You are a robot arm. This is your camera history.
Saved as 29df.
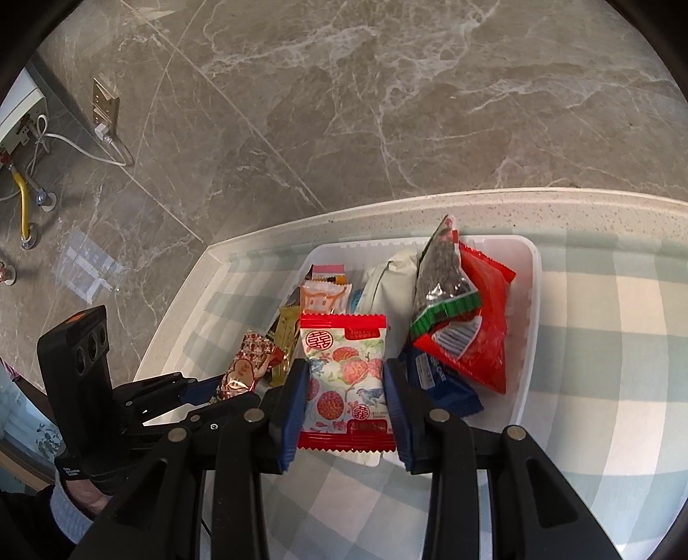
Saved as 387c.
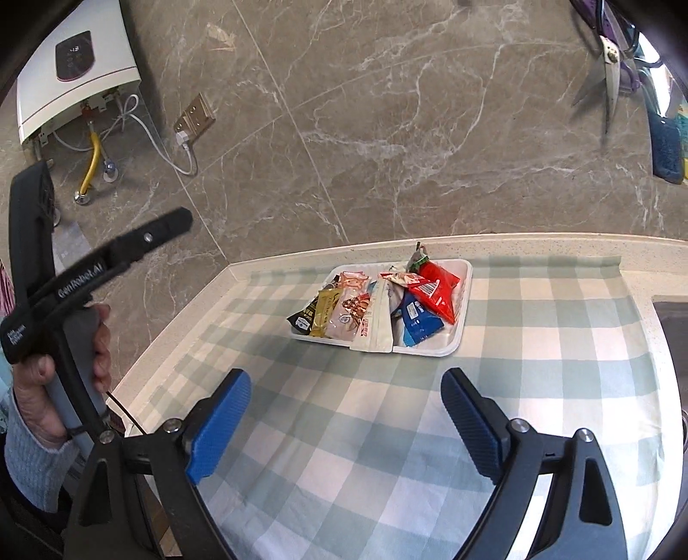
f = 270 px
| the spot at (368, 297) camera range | 392 mm |
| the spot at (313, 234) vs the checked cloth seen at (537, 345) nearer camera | the checked cloth seen at (537, 345) |
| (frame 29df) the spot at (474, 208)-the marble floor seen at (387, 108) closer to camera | the marble floor seen at (387, 108) |
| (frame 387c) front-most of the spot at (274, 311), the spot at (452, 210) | the spot at (452, 210) |
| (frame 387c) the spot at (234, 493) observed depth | 245 mm |
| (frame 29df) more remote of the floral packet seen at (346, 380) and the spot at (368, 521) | the spot at (368, 521) |
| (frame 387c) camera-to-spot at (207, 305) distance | 715 mm |
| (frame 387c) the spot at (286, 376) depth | 390 mm |
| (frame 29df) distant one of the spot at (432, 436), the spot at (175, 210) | the spot at (175, 210) |
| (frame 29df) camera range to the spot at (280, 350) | 195 mm |
